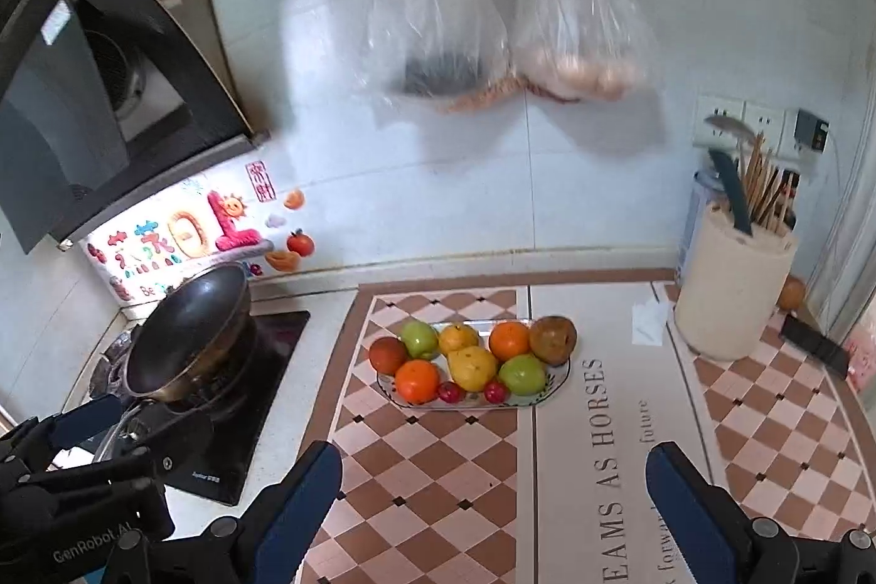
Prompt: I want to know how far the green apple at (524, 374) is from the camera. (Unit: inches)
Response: About 19.5 in

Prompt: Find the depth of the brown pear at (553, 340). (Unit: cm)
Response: About 49.5 cm

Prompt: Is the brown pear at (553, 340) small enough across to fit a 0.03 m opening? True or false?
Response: False

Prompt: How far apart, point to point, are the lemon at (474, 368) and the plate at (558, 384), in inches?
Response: About 4.5 in

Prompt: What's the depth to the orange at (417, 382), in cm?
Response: About 50.1 cm

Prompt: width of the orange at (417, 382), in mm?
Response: About 64 mm

